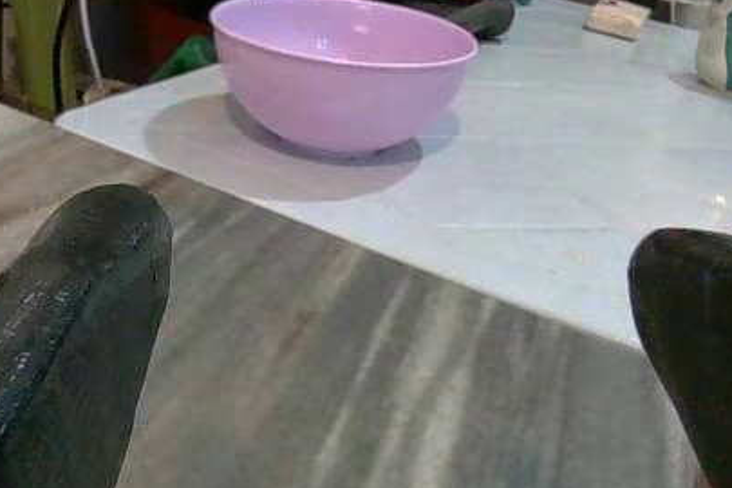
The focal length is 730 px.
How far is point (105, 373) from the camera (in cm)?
7.5
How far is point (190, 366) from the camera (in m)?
0.227
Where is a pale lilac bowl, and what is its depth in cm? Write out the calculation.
Position in the image: (340, 75)
Edges: (221, 60), (458, 90)
Size in pixels = √((458 - 221)² + (90 - 60)²) = 239 px
Physical size ≈ 12.3 cm
Depth = focal length × physical size / size in pixels = 730 × 12.3 / 239 = 37.6 cm
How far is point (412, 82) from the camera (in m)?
0.356
